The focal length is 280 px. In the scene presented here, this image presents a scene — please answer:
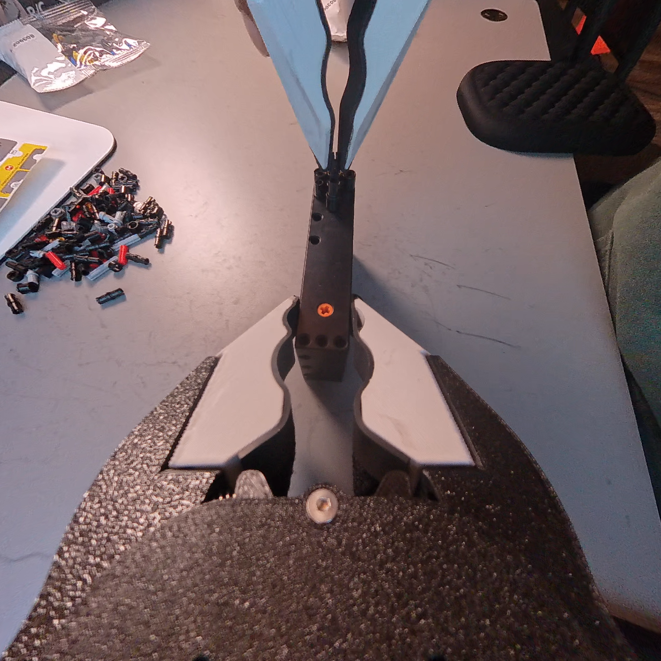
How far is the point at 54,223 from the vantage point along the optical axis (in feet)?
0.675

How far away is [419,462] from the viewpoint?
2.50 inches

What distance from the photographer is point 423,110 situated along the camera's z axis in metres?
0.289

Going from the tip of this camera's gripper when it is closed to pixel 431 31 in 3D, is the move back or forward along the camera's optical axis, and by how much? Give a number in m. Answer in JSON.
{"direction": "forward", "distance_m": 0.205}

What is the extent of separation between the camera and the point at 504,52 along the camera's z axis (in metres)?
0.339

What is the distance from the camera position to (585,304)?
0.647 ft

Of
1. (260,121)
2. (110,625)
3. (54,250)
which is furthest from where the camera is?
(260,121)

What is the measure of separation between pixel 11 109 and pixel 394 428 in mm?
446

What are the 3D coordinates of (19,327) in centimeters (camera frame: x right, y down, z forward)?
(-20.2, -0.2, 18.1)

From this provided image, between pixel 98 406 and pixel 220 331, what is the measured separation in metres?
0.079

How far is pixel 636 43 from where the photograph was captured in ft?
2.346

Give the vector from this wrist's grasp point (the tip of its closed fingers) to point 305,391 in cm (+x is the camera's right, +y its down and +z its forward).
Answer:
(-1.5, 5.2, 1.6)

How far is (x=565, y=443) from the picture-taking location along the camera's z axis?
15.9cm

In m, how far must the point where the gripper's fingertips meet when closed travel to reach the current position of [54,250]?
0.204

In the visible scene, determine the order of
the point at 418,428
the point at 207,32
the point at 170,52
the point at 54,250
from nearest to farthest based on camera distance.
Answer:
1. the point at 418,428
2. the point at 54,250
3. the point at 170,52
4. the point at 207,32

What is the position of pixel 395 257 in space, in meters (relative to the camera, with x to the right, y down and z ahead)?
(0.049, -0.056, 0.211)

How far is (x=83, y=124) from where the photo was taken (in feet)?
0.856

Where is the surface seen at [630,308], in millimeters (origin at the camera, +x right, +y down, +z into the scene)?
(193, -14, 178)

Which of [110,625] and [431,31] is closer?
[110,625]

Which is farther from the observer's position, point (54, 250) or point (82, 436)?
point (54, 250)

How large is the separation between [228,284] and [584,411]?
24.2 centimetres

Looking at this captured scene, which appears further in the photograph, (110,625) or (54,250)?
(54,250)

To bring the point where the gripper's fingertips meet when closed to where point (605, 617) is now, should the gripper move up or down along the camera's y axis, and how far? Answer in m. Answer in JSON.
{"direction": "down", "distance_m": 0.059}

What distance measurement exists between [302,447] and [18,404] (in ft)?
0.548

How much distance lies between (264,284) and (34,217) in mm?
189

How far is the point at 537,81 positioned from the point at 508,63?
4.0 cm

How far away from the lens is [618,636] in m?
0.041
